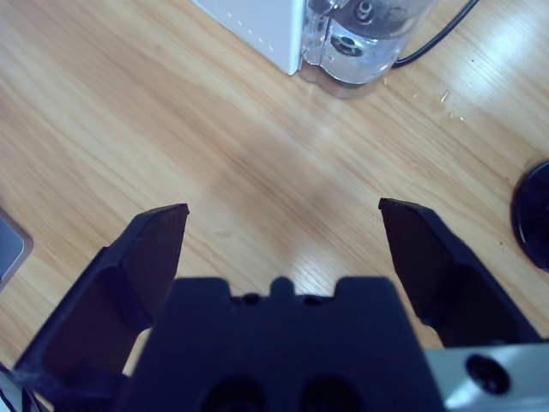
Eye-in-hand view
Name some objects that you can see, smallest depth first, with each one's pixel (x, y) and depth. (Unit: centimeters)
1. clear plastic container: [355, 42]; 17.2 cm
2. gray smartphone: [15, 245]; 22.0 cm
3. black round lid: [530, 201]; 22.6 cm
4. black cable: [401, 63]; 23.6 cm

